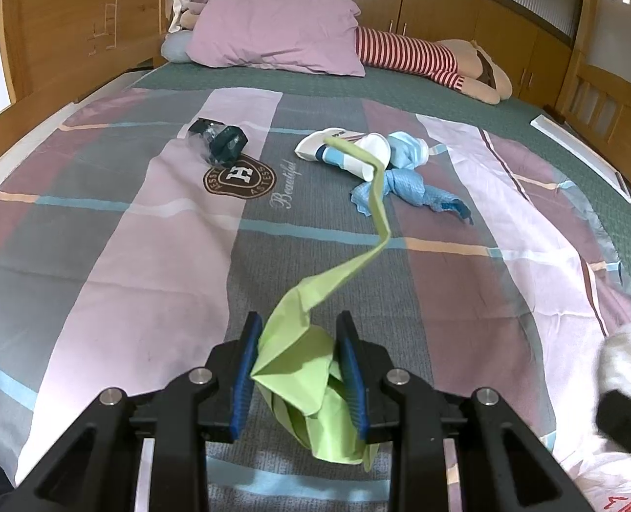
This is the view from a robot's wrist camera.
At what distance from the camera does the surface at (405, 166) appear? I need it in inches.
Looks like 12.7 in.
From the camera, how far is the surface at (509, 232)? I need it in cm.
31.4 cm, roughly.
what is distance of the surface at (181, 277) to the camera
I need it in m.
It's about 0.213 m away.
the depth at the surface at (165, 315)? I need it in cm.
The camera is 19.0 cm from the surface at (165, 315).
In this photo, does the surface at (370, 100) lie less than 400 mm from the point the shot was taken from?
no
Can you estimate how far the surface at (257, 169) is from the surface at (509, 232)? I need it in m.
They're about 0.313 m apart.
